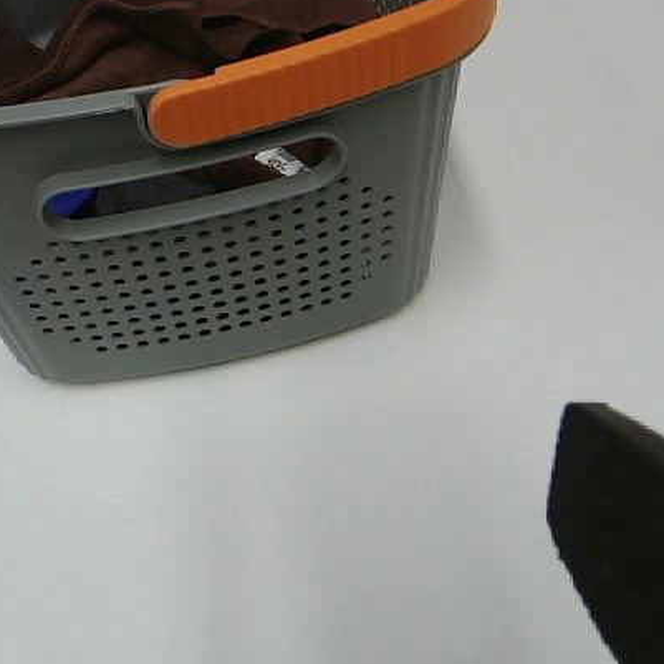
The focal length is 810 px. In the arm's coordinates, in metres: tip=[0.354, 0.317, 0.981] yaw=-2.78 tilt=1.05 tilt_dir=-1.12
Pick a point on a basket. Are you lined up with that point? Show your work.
Basket: at (197, 252)
Going straight down, the gripper lands: below the picture
Offset right in the picture ≈ -0.032 m
Offset up in the picture ≈ 0.170 m
Picture right, in the arm's axes = (cos(yaw), sin(yaw)) = (cos(-2.78), sin(-2.78)) = (-0.935, -0.354)
Picture up, in the arm's axes = (-sin(yaw), cos(yaw)) = (0.354, -0.935)
Move = offset right × picture right + offset up × picture up = -0.032 × (-0.935, -0.354) + 0.170 × (0.354, -0.935) = (0.090, -0.148) m
Target = tip + move = (0.354, 0.317) + (0.090, -0.148) = (0.444, 0.169) m
Length of the move = √(0.090² + (-0.148)²) = 0.173 m
Lined up (within 0.02 m)? 0.173 ≥ 0.02, so no
